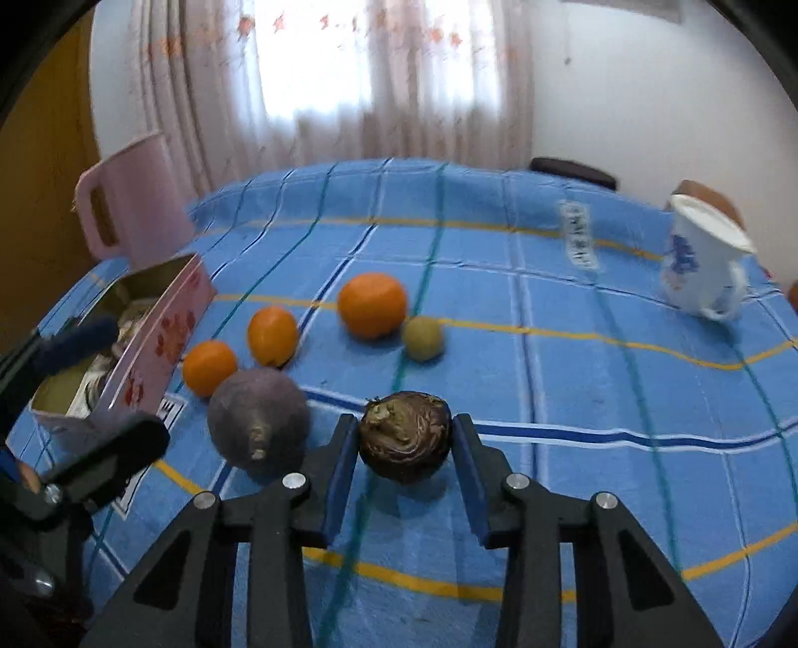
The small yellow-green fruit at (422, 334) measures 0.024 meters across.
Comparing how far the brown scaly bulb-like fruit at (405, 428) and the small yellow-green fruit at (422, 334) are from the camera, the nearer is the brown scaly bulb-like fruit.
